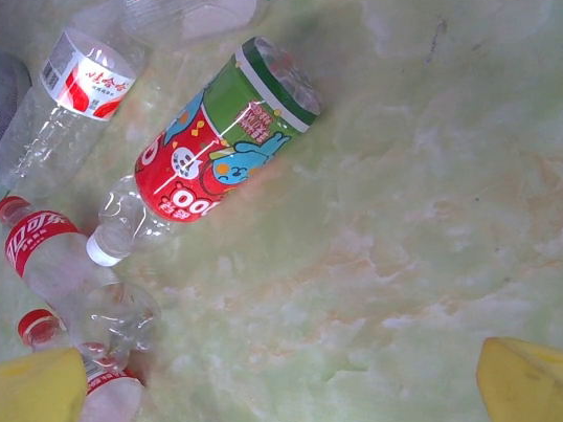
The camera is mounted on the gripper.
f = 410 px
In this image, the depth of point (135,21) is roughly 30 cm.
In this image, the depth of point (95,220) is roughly 38 cm.
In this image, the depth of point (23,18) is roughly 52 cm.
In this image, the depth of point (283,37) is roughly 29 cm.
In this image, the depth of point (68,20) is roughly 45 cm.
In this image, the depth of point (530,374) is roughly 8 cm.
